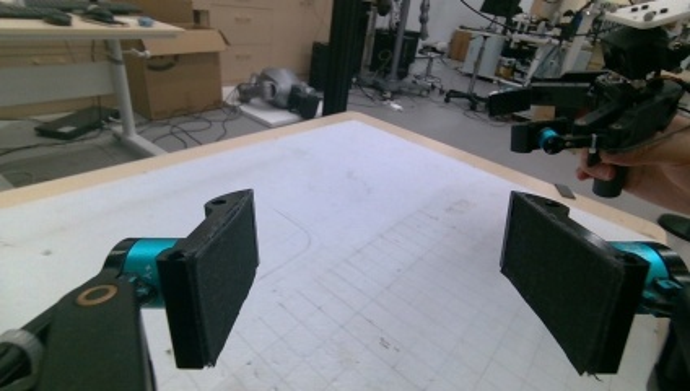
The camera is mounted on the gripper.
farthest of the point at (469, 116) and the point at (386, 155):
The point at (469, 116).
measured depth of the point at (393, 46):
357.9 centimetres.
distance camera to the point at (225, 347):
23.5 centimetres.
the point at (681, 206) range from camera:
30.6 centimetres.
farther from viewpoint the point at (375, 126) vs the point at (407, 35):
The point at (407, 35).
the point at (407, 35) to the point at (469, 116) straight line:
110.9 centimetres.
